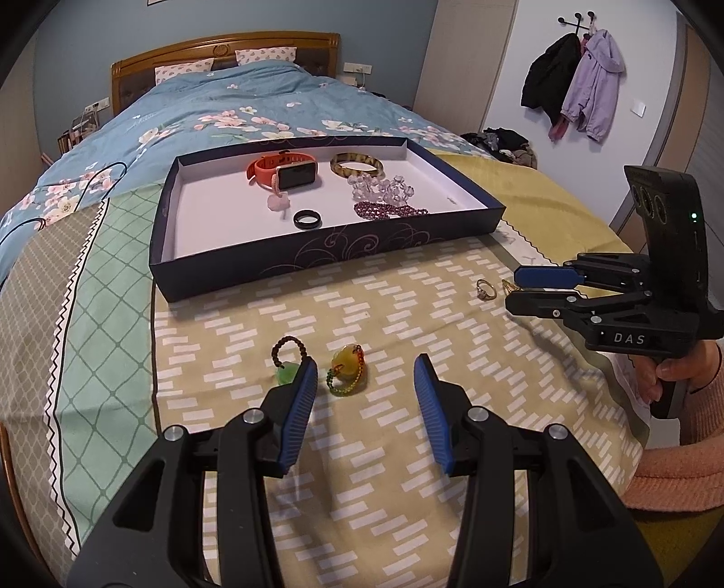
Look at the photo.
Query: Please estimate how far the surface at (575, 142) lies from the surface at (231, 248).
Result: 183.4 cm.
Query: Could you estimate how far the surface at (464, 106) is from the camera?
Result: 175.9 cm.
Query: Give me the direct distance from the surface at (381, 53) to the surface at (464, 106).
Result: 89.0 cm.
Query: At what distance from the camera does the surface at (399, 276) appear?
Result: 19.6 cm.
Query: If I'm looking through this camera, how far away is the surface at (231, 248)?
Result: 14.3 cm.
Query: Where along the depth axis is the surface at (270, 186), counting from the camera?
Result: 24.4 cm.
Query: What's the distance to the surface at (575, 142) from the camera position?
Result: 110.2 cm.
